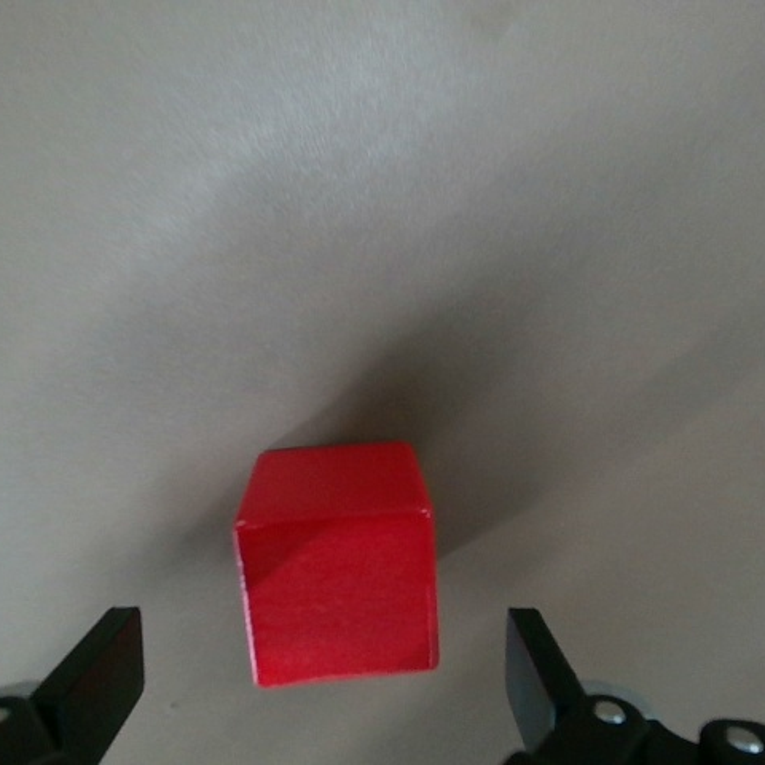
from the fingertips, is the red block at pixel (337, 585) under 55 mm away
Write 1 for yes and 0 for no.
1
